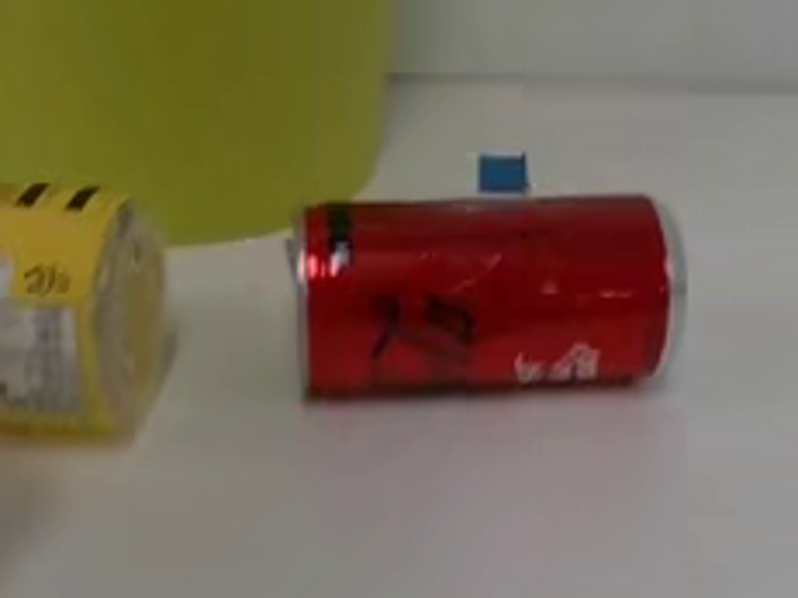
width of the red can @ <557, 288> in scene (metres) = 0.051
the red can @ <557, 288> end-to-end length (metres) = 0.103
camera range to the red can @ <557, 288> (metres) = 0.363
